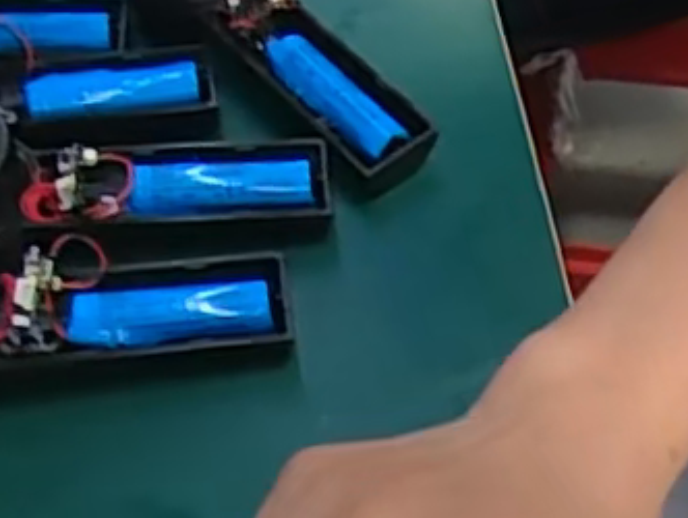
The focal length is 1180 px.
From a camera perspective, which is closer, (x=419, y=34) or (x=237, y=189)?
(x=237, y=189)

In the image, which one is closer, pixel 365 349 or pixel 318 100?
pixel 365 349

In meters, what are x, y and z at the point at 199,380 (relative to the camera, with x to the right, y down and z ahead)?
(-0.050, 0.042, 0.412)

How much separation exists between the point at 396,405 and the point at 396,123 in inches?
4.37

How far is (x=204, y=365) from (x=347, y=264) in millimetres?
67

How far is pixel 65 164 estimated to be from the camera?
1.406 ft

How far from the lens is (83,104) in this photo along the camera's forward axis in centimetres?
46.5

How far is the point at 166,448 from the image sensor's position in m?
0.398

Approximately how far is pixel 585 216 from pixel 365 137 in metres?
0.897

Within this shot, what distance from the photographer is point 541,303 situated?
0.412 metres

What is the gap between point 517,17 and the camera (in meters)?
0.823

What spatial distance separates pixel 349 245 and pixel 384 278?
2.0 centimetres

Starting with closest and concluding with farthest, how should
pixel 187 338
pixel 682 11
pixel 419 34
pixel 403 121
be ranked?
pixel 187 338 → pixel 403 121 → pixel 419 34 → pixel 682 11

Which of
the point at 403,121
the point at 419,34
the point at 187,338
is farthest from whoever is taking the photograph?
the point at 419,34

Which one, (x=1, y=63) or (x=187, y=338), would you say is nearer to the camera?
(x=187, y=338)

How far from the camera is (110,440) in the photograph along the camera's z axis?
1.308 feet

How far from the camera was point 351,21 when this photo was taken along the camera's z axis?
51.7cm

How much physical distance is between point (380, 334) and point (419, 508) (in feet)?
0.525

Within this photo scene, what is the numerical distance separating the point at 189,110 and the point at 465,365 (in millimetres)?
151

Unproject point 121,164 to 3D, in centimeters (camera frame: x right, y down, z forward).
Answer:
(-8.2, -3.5, 44.3)

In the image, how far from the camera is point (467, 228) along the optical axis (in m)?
0.442

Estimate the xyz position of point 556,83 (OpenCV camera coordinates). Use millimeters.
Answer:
(174, -143, 956)

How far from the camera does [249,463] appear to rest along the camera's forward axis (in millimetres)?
397
